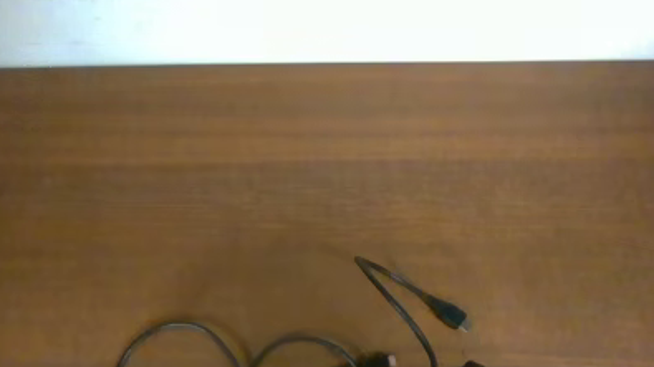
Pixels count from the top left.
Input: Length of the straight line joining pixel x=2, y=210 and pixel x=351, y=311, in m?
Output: 0.418
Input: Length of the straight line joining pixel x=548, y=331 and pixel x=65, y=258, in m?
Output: 0.532
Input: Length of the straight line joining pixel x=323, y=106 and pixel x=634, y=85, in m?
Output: 0.412
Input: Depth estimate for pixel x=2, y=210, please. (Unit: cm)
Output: 58.7
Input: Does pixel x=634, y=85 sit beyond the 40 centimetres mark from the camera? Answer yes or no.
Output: Yes.
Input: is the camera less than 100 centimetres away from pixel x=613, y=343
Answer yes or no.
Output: Yes.
